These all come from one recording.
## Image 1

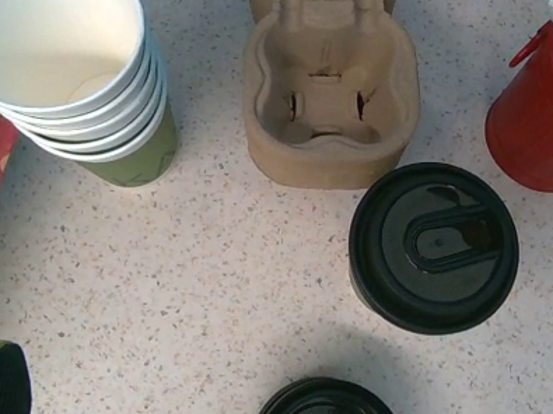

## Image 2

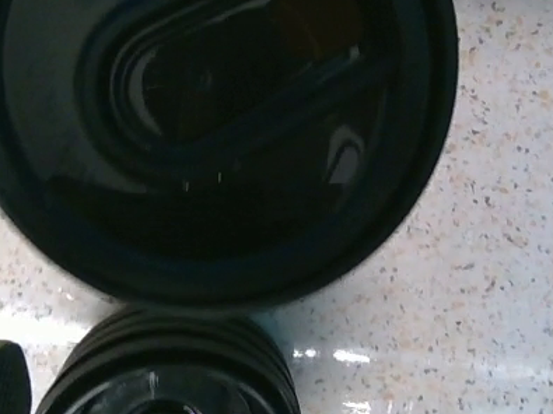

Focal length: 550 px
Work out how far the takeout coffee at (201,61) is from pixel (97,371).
Approximately 115 mm
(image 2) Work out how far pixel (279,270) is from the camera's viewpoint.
Approximately 95 mm
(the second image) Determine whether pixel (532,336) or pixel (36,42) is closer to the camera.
Pixel (36,42)
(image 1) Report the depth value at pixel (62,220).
Approximately 405 mm
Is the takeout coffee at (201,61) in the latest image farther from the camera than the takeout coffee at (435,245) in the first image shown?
No
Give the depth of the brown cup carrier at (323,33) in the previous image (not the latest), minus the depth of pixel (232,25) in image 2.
256 mm
